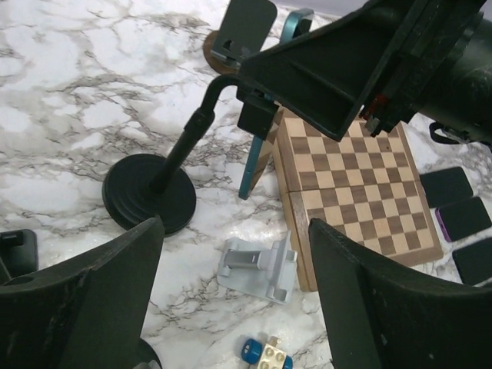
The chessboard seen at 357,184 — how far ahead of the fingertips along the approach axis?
24.3 cm
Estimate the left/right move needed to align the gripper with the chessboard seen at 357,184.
18.8 cm right
